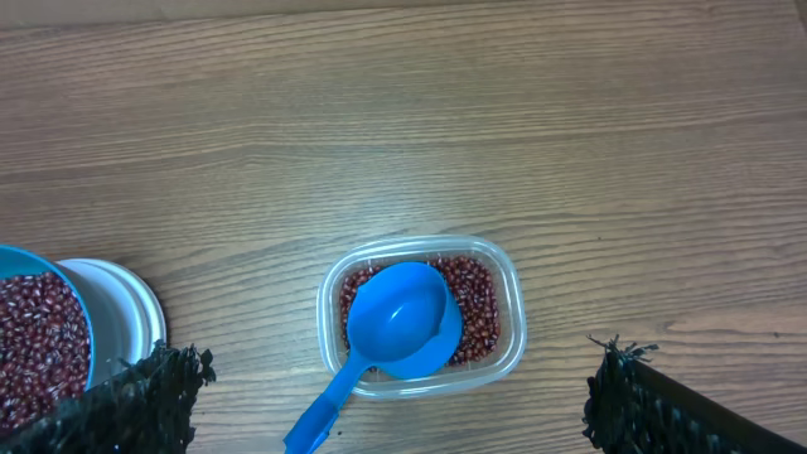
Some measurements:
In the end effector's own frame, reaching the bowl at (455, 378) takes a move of 0.041 m to the right, 0.162 m down and 0.161 m forward.
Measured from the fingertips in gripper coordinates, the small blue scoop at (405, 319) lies 0.003 m to the right, 0.108 m down and 0.161 m forward.
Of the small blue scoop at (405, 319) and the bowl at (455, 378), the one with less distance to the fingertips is the small blue scoop.
